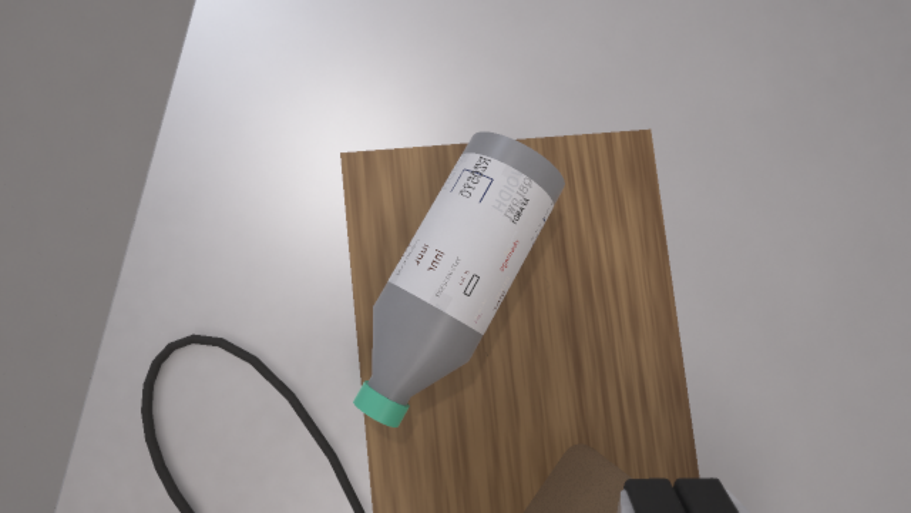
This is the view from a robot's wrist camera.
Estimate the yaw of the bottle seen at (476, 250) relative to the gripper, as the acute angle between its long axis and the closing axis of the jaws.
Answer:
60 degrees
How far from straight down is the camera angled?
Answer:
8 degrees
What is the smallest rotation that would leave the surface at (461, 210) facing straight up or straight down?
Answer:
29 degrees
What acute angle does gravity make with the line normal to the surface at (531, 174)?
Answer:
15 degrees
